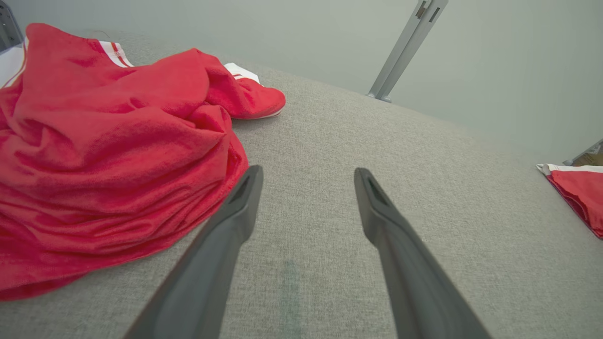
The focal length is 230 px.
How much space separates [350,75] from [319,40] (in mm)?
126

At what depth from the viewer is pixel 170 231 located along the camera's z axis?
12.4 cm

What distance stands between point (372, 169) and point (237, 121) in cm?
14.0

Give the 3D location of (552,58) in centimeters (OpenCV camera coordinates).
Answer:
(66.4, -27.3, 55.9)

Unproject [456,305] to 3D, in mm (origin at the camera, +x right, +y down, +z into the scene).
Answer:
(39, 36, 55)

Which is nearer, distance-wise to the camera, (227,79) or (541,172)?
(227,79)

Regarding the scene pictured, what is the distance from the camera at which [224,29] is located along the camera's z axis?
499 millimetres

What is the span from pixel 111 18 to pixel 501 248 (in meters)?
0.750

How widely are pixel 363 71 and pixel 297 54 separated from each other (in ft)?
0.581

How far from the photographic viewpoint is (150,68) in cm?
15.1

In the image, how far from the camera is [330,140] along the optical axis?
0.787 ft

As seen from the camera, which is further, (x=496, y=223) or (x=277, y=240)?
(x=496, y=223)

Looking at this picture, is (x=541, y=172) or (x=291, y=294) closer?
(x=291, y=294)

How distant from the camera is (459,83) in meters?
0.615

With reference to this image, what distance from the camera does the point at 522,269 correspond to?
0.203 metres

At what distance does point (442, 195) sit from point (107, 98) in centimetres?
28.2

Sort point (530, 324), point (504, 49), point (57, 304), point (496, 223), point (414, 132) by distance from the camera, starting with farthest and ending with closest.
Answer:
point (504, 49)
point (414, 132)
point (496, 223)
point (530, 324)
point (57, 304)

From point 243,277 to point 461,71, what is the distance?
0.717m

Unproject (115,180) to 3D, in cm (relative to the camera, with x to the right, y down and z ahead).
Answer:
(-8.2, 0.8, 9.7)

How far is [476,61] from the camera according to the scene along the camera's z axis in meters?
0.571

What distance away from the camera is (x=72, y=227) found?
100mm

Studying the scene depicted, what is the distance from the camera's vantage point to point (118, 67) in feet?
0.641

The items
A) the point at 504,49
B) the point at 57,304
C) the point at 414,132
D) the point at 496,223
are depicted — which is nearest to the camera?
the point at 57,304
